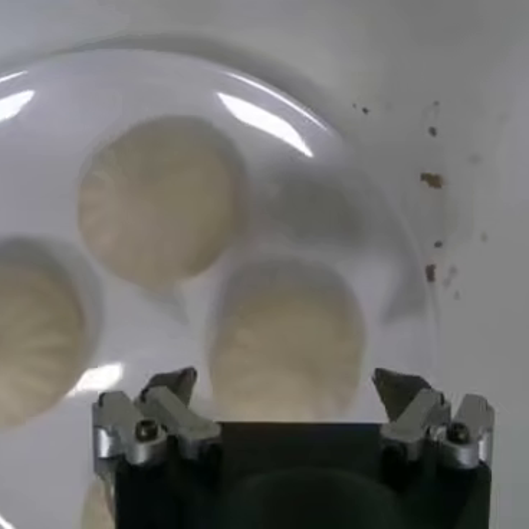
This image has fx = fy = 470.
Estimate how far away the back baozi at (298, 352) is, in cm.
26.0
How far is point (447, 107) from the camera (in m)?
0.276
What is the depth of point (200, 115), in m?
0.242
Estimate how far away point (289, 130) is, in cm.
24.9
